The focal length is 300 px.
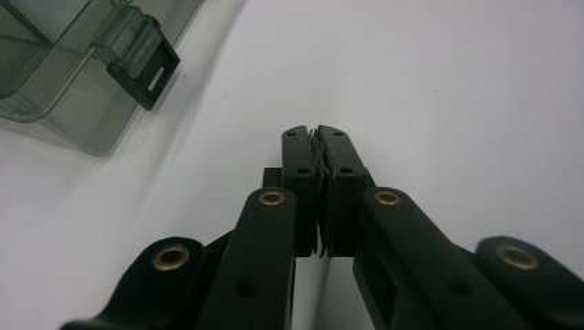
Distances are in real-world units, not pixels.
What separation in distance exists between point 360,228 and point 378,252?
0.044 feet

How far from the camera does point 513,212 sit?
0.10m

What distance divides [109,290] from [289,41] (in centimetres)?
12.2

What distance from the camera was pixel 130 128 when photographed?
0.12 m

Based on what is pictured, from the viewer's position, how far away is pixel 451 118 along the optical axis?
0.377 ft

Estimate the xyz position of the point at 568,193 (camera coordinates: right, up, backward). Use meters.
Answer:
(0.093, -0.009, -0.100)

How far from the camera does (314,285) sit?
9.5 centimetres

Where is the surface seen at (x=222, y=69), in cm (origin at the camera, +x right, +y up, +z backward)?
(-3.1, 4.3, -13.4)

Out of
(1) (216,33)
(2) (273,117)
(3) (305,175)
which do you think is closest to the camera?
(3) (305,175)

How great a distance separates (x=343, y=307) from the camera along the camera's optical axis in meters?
0.09

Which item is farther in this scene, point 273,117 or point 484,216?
point 273,117

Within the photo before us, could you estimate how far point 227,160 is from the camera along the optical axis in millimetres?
115

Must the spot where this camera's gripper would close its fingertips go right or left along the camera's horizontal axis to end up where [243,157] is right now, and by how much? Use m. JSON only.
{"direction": "left", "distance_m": 0.023}

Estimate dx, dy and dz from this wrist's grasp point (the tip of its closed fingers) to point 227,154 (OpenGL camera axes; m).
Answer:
(-0.030, -0.001, -0.009)

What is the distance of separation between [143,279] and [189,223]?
0.184 ft

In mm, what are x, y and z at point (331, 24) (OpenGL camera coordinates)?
(19, 67, -140)

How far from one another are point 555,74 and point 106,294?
7.35 inches

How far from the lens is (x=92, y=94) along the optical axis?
10.0cm

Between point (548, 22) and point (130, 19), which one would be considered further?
point (548, 22)

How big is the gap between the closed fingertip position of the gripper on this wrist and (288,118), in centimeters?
2.0

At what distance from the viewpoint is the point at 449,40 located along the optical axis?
131 mm

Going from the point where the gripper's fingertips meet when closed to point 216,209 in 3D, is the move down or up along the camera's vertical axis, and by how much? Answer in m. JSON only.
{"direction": "down", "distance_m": 0.021}

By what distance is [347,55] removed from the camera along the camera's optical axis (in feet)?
0.43

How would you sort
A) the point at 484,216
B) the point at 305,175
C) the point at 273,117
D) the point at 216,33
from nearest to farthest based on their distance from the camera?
the point at 305,175 < the point at 484,216 < the point at 273,117 < the point at 216,33

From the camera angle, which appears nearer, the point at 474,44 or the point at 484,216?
the point at 484,216

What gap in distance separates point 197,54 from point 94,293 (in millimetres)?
105
